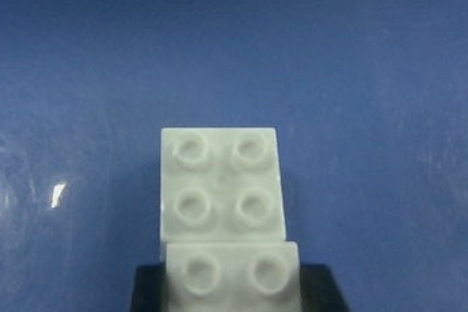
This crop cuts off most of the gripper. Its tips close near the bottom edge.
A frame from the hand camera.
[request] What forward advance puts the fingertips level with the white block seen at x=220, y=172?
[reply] About 0.9 cm
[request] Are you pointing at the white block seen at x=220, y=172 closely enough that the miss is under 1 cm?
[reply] No
